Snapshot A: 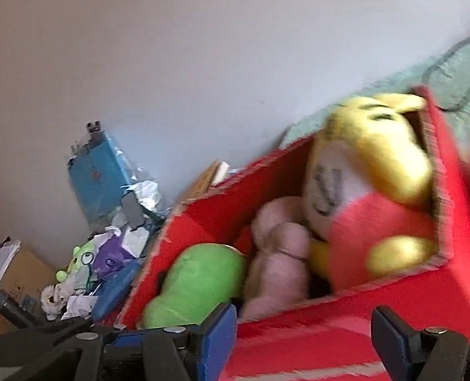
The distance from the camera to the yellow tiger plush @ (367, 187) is 0.226 m.
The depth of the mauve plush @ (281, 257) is 0.286 m.
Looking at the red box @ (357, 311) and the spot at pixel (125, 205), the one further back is the spot at pixel (125, 205).
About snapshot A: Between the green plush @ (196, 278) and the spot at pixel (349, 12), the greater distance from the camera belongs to the spot at pixel (349, 12).
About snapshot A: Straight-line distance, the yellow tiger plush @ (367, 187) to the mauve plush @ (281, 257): 0.090 m.
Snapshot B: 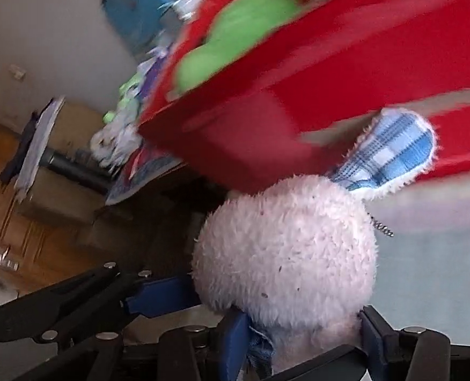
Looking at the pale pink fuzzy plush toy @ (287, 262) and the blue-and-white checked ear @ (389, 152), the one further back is the blue-and-white checked ear.
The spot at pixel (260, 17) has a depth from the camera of 0.257 m.
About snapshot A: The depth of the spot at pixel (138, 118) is 0.947 m.
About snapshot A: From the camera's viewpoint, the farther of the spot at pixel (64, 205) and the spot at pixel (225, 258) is the spot at pixel (64, 205).
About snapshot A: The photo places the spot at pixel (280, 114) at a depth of 0.809 m.
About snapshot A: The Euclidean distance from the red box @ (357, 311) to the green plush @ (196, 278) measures 0.186 m.
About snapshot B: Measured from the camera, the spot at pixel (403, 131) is 0.160 m away.
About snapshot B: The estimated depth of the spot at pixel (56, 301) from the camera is 0.197 m.
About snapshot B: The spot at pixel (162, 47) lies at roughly 0.883 m from the camera.
